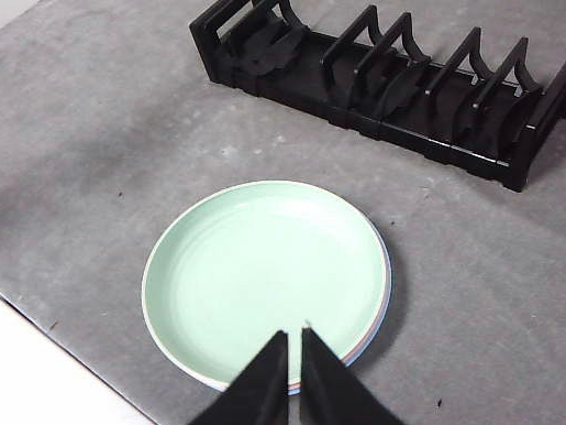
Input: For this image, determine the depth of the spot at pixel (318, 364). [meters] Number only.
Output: 0.099
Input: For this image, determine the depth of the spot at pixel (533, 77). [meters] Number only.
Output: 0.534
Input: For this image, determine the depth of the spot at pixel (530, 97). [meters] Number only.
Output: 0.479
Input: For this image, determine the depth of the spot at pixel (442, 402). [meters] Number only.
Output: 0.355
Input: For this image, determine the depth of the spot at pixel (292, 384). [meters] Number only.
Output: 0.364
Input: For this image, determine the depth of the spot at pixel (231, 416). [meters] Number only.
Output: 0.081
